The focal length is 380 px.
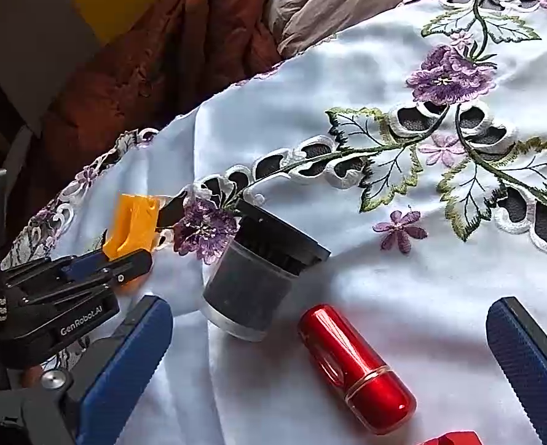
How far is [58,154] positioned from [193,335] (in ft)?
1.851

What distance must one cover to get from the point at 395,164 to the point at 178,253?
0.544 ft

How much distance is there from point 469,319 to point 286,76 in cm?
25.3

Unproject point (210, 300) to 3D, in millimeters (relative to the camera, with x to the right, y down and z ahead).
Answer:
(-33, 40, 193)

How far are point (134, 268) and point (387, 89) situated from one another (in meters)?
0.224

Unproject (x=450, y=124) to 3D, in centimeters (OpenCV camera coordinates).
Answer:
(11.1, -6.1, 21.3)

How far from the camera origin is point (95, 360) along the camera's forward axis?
0.082 m

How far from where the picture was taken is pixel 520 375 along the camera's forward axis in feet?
0.258

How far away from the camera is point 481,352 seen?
148mm

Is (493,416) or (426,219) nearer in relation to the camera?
(493,416)

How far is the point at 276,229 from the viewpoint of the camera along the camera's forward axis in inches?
7.15

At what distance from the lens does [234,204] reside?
0.888ft

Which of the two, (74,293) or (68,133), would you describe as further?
(68,133)

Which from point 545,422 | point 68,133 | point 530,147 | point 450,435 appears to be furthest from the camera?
point 68,133

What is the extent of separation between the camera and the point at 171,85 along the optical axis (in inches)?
21.80

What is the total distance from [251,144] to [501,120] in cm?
18.5

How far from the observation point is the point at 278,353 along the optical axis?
202 millimetres

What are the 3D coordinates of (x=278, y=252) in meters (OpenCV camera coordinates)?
(0.002, 0.014, 0.185)

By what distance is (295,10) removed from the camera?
44.5 cm

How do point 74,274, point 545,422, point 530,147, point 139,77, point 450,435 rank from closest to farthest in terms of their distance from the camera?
point 545,422, point 450,435, point 530,147, point 74,274, point 139,77

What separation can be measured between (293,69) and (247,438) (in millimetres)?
289

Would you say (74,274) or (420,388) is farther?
(74,274)

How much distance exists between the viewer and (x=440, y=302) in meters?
0.171
